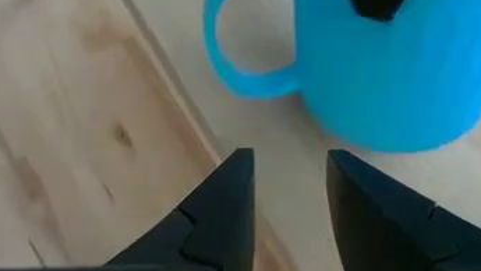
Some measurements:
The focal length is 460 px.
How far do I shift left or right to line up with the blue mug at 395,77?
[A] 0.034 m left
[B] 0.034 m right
[B]
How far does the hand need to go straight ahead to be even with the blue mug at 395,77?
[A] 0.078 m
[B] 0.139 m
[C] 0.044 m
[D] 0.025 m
[C]
